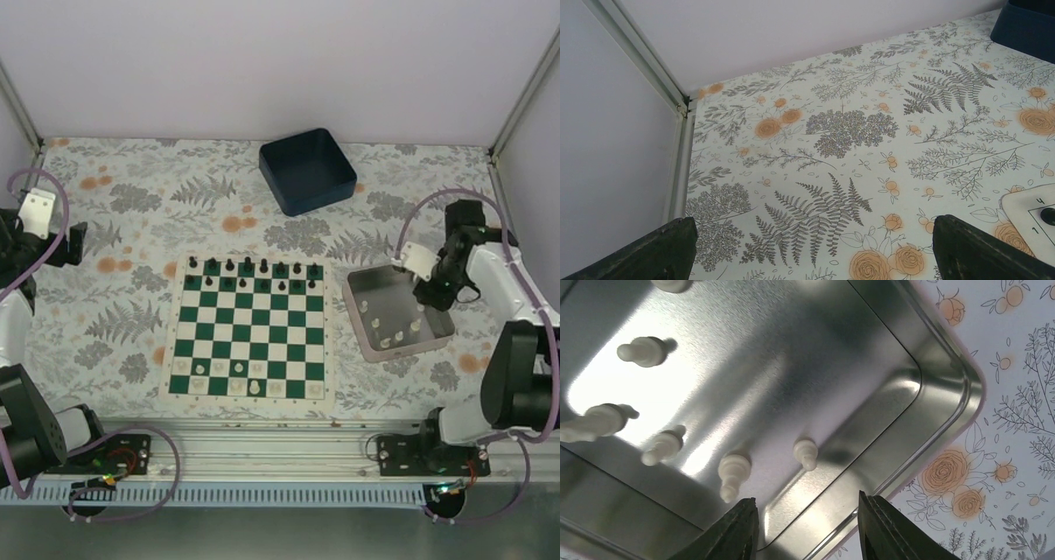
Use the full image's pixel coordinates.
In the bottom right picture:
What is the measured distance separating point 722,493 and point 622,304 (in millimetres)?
112

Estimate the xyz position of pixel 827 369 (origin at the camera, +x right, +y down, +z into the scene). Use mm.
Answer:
(12, -32, 154)

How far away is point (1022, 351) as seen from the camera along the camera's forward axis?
0.566 feet

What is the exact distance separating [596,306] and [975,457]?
0.263 metres

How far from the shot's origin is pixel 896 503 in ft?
0.645

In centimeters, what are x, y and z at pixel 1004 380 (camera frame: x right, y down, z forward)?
(14.0, -3.0, 17.7)

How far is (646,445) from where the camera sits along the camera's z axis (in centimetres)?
15.1

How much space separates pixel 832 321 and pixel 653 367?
0.105 meters

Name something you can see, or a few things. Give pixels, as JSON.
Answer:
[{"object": "metal tray", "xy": [933, 349]}]

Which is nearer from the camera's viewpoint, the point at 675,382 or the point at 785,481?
the point at 675,382

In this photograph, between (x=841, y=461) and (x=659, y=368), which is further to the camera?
(x=841, y=461)

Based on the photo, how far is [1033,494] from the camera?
214 millimetres

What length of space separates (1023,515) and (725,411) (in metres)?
0.265

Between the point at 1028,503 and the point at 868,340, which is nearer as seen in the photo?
the point at 868,340

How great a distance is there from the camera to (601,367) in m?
0.135

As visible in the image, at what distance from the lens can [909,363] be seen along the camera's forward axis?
0.160m

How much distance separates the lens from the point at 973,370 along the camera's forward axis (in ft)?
0.368

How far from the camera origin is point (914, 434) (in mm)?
152
